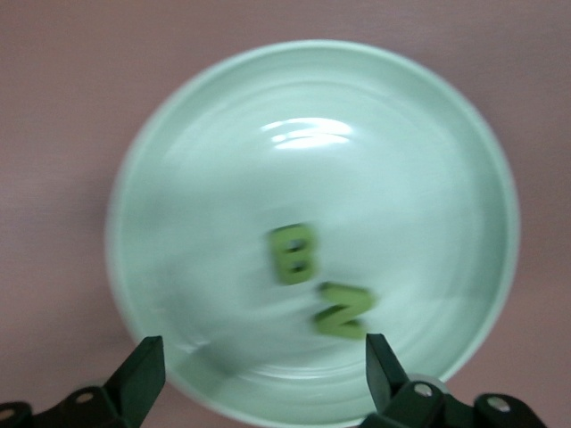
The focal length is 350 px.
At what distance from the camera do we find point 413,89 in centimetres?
15.7

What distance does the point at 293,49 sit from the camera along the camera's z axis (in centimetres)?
14.7

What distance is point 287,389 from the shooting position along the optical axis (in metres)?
0.194

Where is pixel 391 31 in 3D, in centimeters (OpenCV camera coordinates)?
(5.2, -9.2, 17.2)

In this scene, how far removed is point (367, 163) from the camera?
0.584 ft

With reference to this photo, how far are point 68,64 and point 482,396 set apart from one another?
22.1 centimetres

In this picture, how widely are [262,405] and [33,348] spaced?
0.445 feet

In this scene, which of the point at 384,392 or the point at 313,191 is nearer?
the point at 384,392

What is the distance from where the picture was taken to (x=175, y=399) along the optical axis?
0.205 meters

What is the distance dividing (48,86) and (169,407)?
0.190m

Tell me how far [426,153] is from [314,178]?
0.188ft

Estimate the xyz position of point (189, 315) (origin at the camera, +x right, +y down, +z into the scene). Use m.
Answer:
(-0.053, 0.054, 0.186)

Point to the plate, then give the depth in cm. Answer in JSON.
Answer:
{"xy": [311, 152], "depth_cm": 17.6}

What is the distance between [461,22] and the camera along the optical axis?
17.2 centimetres

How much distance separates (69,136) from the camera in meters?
0.176

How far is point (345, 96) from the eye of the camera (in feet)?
0.551

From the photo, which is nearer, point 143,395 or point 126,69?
point 143,395

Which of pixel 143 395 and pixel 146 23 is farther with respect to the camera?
pixel 146 23
